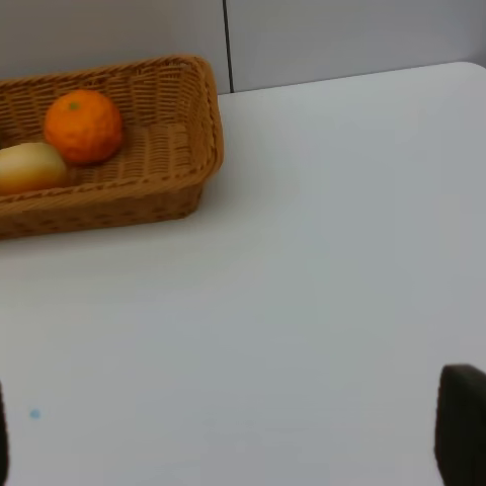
Q: How far in front of the end effector tip, along its axis, is the tan basket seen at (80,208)? (Unit: centimetres) Tell me briefly.
A: 38.5 cm.
Q: what sideways move puts the gripper in line with the tan basket? (Unit: centimetres) Answer in a sentence.
A: That's 10.3 cm left.
